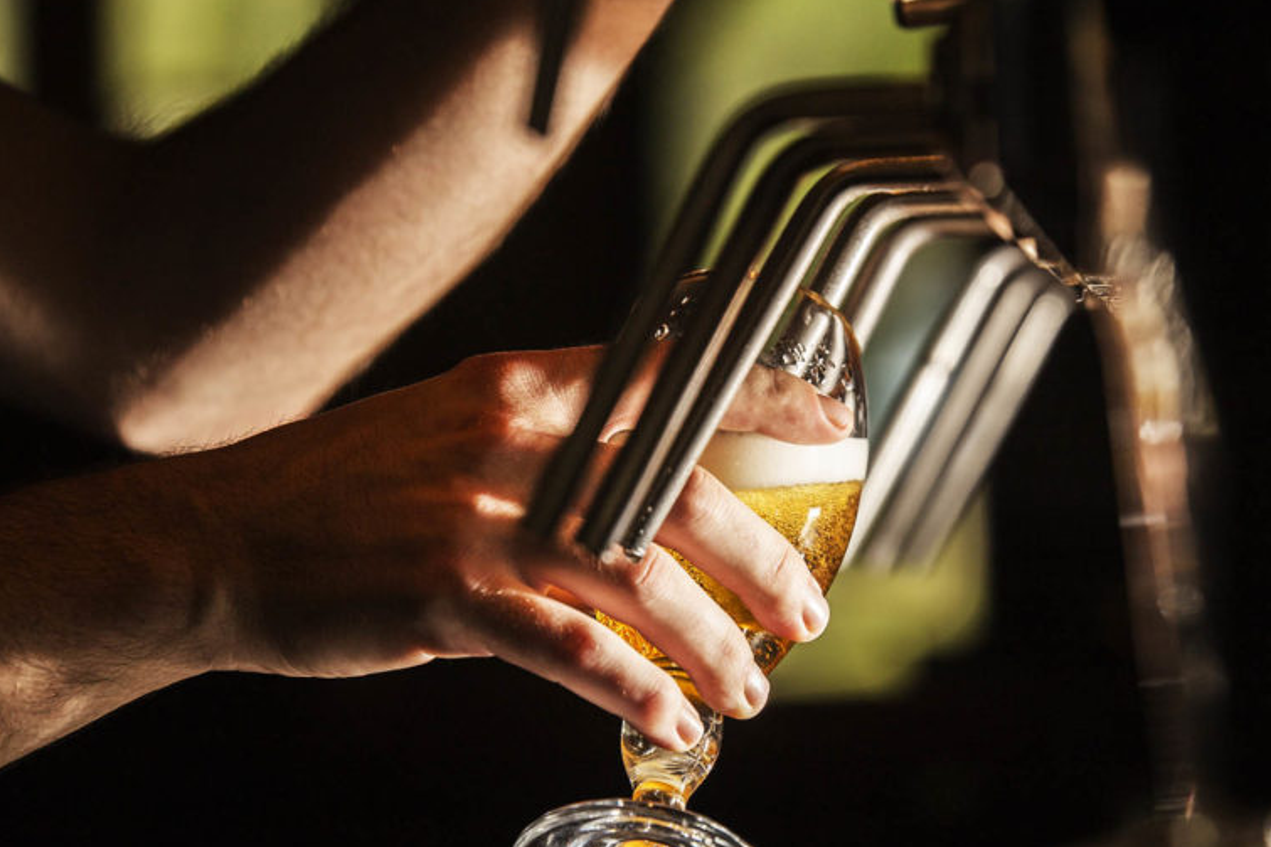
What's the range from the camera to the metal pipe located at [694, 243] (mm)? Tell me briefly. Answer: Along the camera's viewing axis, the metal pipe located at [694, 243] is 534 millimetres out.
